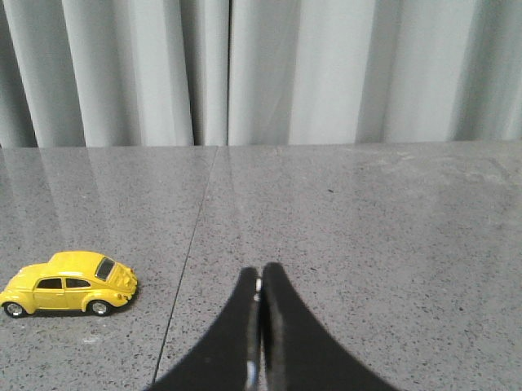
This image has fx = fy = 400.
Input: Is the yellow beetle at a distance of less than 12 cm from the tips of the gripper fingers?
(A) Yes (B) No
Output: (B) No
